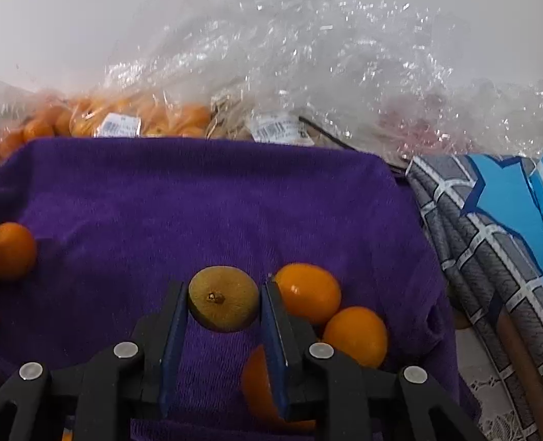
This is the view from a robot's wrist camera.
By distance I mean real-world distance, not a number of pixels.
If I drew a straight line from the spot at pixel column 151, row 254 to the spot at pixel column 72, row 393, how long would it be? 13.6 cm.
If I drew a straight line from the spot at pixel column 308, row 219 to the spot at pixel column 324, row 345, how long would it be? 14.5 cm.
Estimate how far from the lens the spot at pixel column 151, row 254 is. 18.9 cm.
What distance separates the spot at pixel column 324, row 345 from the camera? 8.3 cm.
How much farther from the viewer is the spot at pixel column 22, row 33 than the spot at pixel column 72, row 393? 22.8 cm.
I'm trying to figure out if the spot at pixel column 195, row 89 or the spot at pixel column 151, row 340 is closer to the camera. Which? The spot at pixel column 151, row 340.
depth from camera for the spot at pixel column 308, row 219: 22.3 cm.
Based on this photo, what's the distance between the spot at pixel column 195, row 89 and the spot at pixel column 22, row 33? 30.5 cm.
